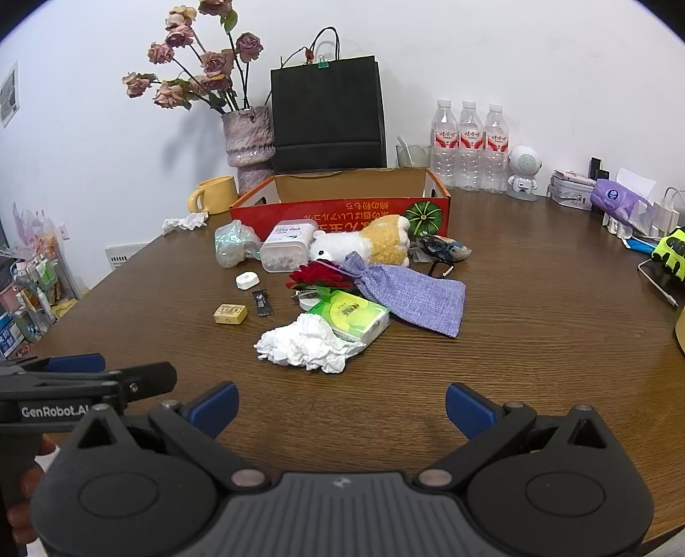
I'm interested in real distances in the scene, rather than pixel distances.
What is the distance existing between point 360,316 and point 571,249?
15.70 inches

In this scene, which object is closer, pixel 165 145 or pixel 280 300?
pixel 280 300

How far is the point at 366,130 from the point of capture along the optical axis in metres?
0.612

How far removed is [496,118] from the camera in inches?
23.10

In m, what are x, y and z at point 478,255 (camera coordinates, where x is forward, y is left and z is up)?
(0.416, -0.189, 0.074)

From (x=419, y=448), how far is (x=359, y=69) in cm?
68.8

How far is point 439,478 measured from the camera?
56 millimetres

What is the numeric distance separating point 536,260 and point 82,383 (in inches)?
19.75

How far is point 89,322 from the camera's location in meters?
0.362

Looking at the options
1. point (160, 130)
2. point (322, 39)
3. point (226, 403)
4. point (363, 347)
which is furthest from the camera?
point (160, 130)

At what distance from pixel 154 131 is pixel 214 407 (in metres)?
1.098

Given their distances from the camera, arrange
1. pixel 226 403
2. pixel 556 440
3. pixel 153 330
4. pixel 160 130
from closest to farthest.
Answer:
pixel 556 440 < pixel 226 403 < pixel 153 330 < pixel 160 130

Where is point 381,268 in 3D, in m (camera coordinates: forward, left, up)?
(0.333, -0.039, 0.042)

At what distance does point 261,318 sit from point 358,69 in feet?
1.859

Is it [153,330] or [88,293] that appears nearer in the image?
[153,330]

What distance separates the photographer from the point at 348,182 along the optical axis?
624mm

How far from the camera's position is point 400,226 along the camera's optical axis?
39.1 cm

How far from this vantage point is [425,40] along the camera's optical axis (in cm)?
53.7

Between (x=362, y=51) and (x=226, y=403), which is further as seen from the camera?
(x=362, y=51)

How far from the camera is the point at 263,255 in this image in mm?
402

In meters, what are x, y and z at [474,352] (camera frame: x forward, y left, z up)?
(0.266, -0.116, -0.039)

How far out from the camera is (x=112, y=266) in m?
1.179

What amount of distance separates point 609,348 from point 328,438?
29.2 cm
